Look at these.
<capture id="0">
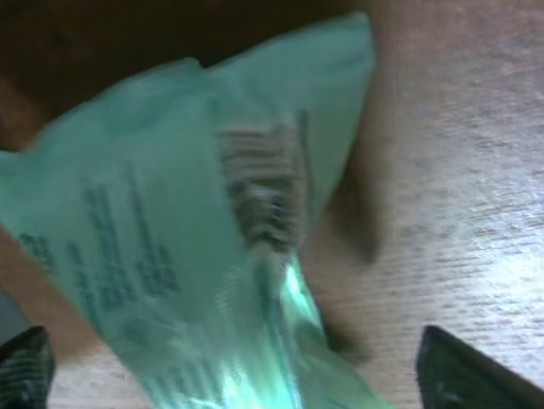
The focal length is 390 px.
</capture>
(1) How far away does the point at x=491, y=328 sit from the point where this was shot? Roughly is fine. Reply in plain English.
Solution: Roughly 119 mm.
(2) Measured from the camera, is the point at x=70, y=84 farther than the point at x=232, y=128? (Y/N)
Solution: Y
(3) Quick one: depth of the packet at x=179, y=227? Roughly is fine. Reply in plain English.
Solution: About 66 mm from the camera.
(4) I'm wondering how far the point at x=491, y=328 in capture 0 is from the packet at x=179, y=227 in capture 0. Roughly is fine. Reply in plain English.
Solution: Looks like 100 mm.
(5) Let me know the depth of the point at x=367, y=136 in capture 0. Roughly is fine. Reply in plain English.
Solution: Roughly 94 mm.
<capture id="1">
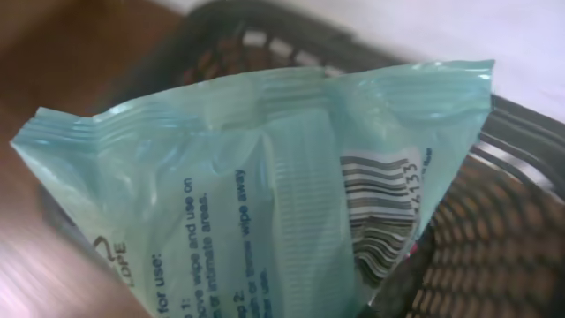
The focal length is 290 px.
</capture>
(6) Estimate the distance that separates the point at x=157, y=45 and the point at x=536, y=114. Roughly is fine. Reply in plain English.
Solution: About 350 mm, straight-line.
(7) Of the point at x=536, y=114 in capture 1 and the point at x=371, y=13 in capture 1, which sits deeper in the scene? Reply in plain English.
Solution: It's the point at x=371, y=13 in capture 1.
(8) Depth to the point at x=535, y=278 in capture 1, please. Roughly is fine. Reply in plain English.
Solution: Looks like 246 mm.
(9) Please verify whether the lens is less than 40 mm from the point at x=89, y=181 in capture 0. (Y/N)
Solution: N
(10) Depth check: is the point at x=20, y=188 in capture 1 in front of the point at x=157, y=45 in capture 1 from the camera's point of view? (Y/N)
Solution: N
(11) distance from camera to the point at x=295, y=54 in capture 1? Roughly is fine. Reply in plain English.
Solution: The camera is 331 mm from the point at x=295, y=54 in capture 1.
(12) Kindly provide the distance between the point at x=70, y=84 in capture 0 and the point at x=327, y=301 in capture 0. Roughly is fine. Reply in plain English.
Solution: Around 94 mm, point to point.
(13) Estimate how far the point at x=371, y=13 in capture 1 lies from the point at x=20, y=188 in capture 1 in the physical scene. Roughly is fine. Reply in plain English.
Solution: Looks like 686 mm.
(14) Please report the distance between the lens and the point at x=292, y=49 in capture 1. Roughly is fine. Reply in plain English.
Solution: The camera is 328 mm from the point at x=292, y=49 in capture 1.
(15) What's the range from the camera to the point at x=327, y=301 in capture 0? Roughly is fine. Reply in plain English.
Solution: I'd estimate 121 mm.
